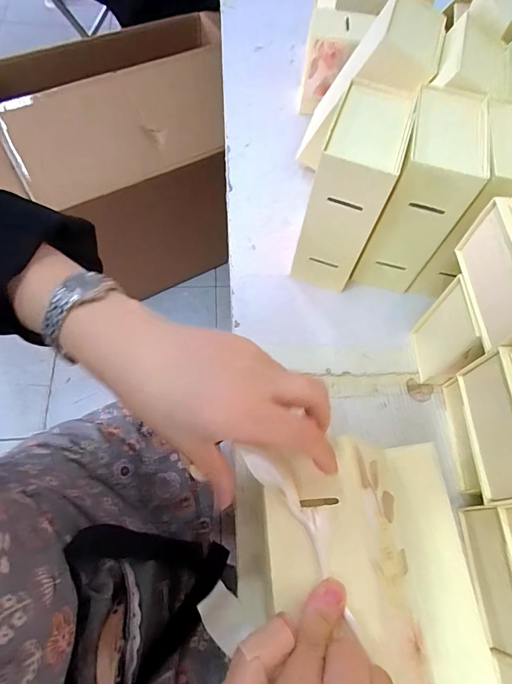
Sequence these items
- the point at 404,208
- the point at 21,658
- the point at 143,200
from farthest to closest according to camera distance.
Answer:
the point at 143,200, the point at 404,208, the point at 21,658

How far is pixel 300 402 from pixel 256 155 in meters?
0.40

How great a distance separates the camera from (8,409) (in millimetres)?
1152

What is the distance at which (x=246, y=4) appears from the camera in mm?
682

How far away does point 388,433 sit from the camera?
15.15 inches

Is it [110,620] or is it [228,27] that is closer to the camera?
[110,620]

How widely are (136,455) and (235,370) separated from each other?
39.8cm

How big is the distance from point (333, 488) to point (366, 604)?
64 millimetres

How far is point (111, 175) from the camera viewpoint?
37.14 inches

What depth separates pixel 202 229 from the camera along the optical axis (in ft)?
3.00

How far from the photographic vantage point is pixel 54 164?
0.95 m

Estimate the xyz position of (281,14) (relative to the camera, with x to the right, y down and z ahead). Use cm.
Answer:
(4.3, -55.1, 68.3)

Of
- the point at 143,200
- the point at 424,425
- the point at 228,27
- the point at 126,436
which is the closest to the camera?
the point at 424,425

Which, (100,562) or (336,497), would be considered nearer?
(336,497)

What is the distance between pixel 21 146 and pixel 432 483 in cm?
106.7

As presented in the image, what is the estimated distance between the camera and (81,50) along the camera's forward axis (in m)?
1.05

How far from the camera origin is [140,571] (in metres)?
0.42

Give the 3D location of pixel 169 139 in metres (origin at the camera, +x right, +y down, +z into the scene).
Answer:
(-0.195, -0.457, 0.915)

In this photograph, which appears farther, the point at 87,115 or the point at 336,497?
the point at 87,115

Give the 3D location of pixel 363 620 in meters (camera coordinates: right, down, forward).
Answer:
(0.060, 0.155, 0.226)

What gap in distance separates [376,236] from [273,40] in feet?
1.55

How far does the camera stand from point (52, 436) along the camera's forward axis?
0.55 metres

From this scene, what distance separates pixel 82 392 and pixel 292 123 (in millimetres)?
920
